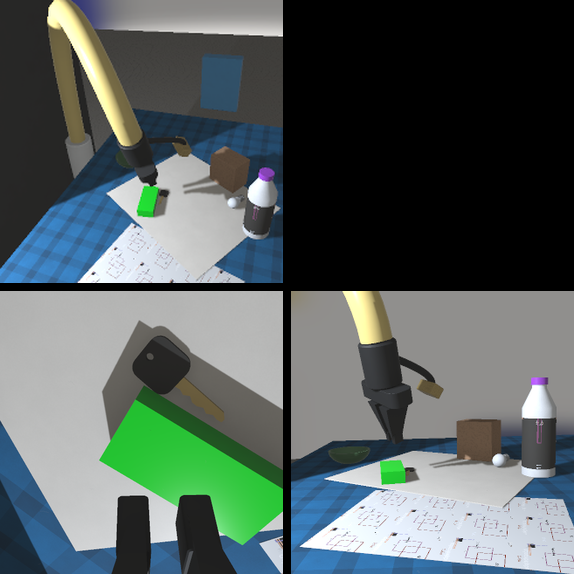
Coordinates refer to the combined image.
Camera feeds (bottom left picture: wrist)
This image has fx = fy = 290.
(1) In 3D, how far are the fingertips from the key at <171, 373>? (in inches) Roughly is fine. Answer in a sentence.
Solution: The separation between the fingertips and the key at <171, 373> measures 3 in.
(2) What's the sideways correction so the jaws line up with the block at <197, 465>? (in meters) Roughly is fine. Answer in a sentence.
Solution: Measured left/right from the fingertips, the block at <197, 465> sits 0.02 m right.
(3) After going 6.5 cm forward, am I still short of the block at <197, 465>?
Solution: No
